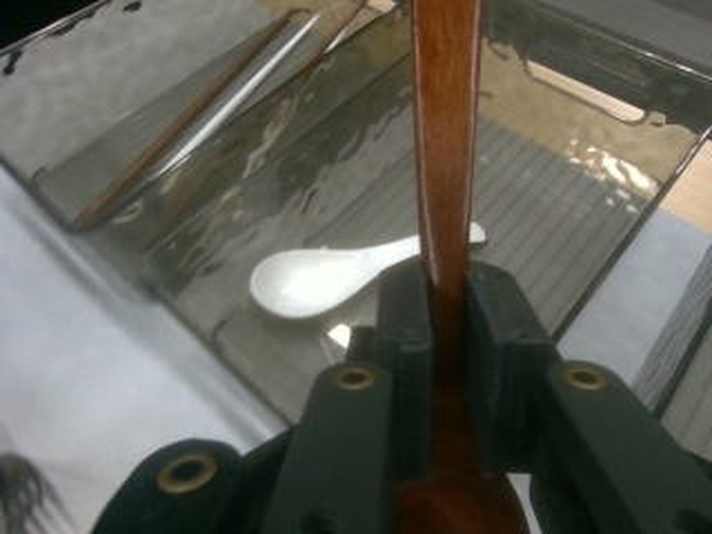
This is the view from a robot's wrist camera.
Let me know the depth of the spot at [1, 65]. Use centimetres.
~30 cm
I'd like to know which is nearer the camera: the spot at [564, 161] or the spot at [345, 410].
the spot at [345, 410]
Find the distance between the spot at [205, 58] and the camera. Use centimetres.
~39 cm
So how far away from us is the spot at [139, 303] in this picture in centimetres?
~29 cm
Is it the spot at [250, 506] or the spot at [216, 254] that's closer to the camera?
the spot at [250, 506]
